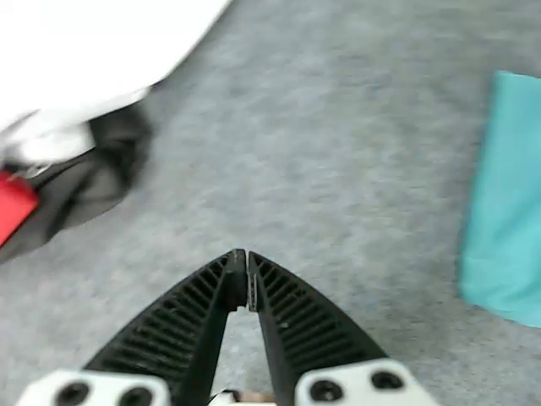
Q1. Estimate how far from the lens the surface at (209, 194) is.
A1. ~24.5 cm

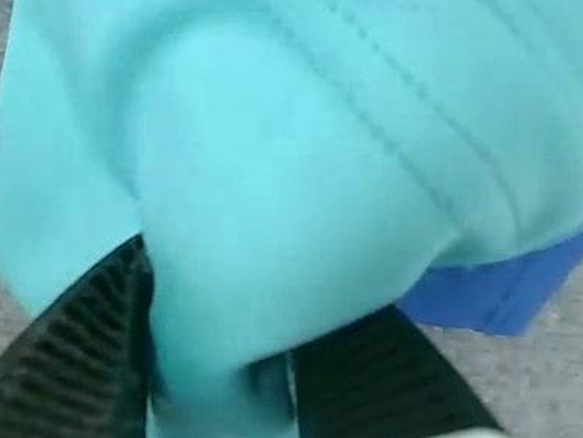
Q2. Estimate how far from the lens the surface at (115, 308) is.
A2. ~10.7 cm

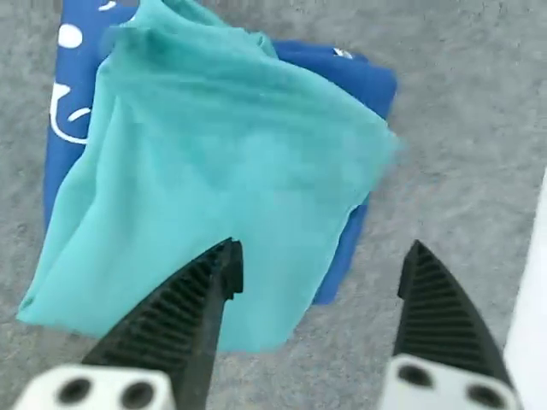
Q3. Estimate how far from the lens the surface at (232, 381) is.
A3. ~26.1 cm

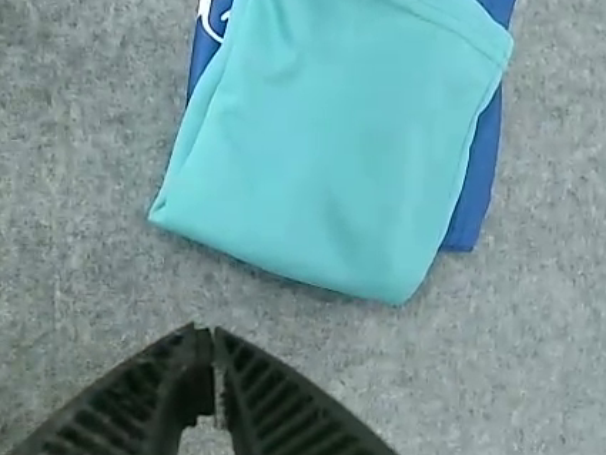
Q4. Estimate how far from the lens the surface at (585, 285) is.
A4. ~44.2 cm

